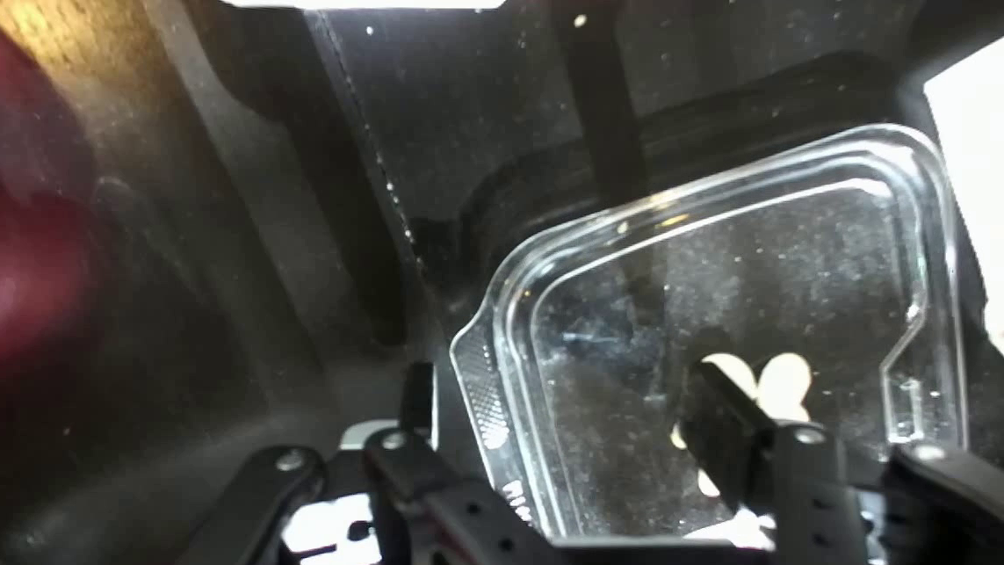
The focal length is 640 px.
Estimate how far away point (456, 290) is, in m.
0.171
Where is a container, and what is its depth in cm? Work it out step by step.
Pixel: (783, 257)
Edge pixels: (474, 426), (954, 272)
Size in the image = √((954 - 474)² + (426 - 272)²) = 504 px
True size ≈ 14.2 cm
Depth = focal length × true size / size in the image = 640 × 14.2 / 504 = 18.0 cm
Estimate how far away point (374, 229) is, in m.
0.165
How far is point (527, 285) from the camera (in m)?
0.172
